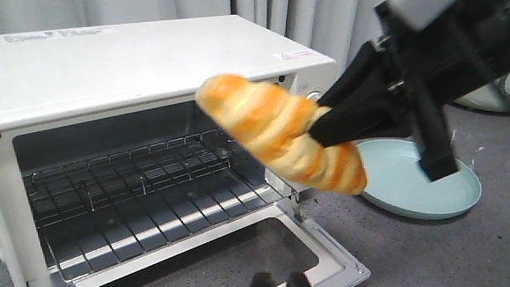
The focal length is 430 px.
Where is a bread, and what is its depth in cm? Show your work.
Pixel: (281, 133)
Edge pixels: (197, 91), (366, 171)
Apparent size = sqrt((366 - 197)**2 + (171 - 91)**2) = 187 px
Physical size ~ 14.3 cm
Depth = focal length * physical size / apparent size = 430 * 14.3 / 187 = 32.9 cm
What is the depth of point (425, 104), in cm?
26.4
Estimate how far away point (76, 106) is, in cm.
33.0
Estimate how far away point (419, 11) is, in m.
0.228
